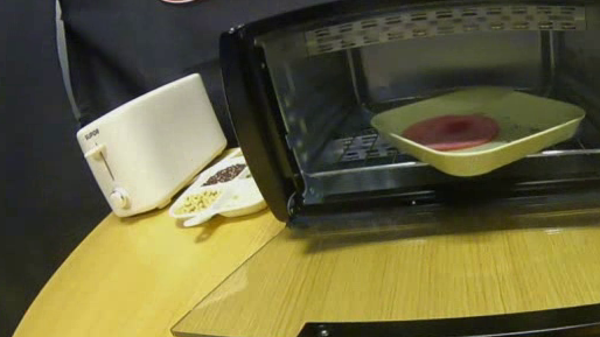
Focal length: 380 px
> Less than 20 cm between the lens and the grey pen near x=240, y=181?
not in view
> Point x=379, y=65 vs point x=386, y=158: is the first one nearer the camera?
no
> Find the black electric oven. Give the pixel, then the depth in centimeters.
x=473, y=99, 30 cm
